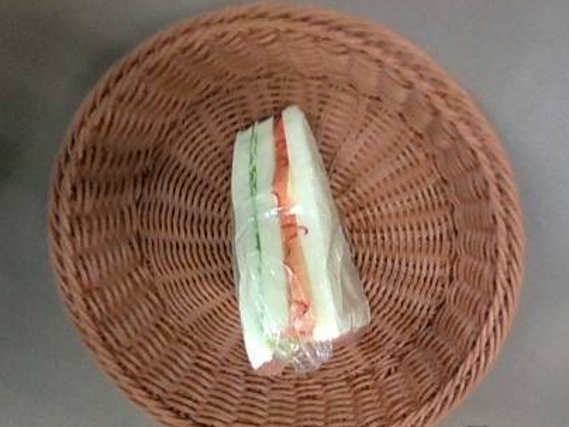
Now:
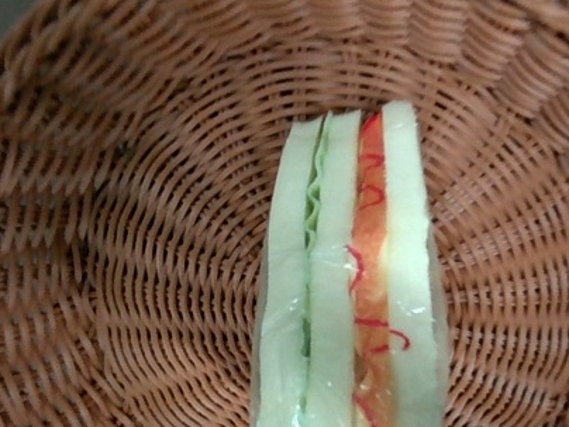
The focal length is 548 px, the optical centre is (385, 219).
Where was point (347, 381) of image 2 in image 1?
[279, 255]
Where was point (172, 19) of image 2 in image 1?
[156, 91]
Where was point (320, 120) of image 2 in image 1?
[251, 128]
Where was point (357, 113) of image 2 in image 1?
[270, 119]
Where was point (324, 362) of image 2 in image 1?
[267, 249]
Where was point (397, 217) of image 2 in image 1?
[295, 170]
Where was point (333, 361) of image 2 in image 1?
[271, 247]
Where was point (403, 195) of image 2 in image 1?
[297, 158]
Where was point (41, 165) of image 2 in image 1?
[103, 190]
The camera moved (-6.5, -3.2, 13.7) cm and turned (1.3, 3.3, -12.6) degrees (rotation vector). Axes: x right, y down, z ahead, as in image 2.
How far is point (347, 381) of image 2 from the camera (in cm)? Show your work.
Same point in image 1: (279, 255)
Lens distortion: small
Corrected for the turn = (279, 255) rotated by (-1.3, -3.3, 12.6) degrees = (239, 240)
Shift in y = 240 - 381 = -141 px
Pixels from centre = 240 - 219 = 21 px
Depth = (focal length · move down - pixels from centre · move ahead) / shift = (548 · (-3.2) - 21 · 13.7) / (-141) = (-1753.6 - 287.7) / (-141) = -2041.3 / (-141) = 14.5 cm
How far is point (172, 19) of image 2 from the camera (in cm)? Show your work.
Same point in image 1: (156, 91)
Lens distortion: small
Corrected for the turn = (156, 91) rotated by (-1.3, -3.3, 12.6) degrees = (153, 50)
Shift in y = 50 - 19 = 31 px
Pixels from centre = 50 - 219 = -169 px
Depth = (focal length · move down - pixels from centre · move ahead) / shift = (548 · (-3.2) - (-169) · 13.7) / 31 = (-1753.6 - (-2315.3)) / 31 = 561.7 / 31 = 18.1 cm
